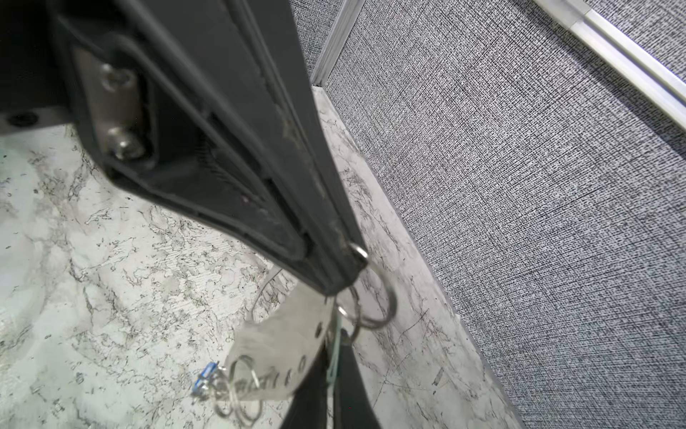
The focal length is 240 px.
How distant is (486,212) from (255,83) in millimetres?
621

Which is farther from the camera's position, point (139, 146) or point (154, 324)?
point (154, 324)

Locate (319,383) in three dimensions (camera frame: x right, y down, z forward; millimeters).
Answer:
(-3, 46, 67)

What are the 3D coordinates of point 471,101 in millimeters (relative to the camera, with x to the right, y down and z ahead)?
(309, -217, 533)

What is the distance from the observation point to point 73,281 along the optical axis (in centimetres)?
29.5

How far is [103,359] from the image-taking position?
0.901 feet

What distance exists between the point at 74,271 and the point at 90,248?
0.101 feet

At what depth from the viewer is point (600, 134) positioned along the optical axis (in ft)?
1.30

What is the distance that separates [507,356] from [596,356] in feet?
0.50

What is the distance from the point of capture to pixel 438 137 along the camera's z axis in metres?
0.60

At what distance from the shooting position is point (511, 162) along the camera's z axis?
49.6 cm

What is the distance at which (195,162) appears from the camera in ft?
0.25

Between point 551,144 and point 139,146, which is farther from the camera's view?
point 551,144

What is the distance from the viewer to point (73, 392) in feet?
0.83

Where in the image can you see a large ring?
(377, 302)

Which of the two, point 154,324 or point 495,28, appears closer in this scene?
point 154,324

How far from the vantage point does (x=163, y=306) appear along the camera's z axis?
32.5cm

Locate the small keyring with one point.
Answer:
[240, 385]

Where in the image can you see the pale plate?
[278,334]

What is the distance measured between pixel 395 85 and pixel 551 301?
59.0cm
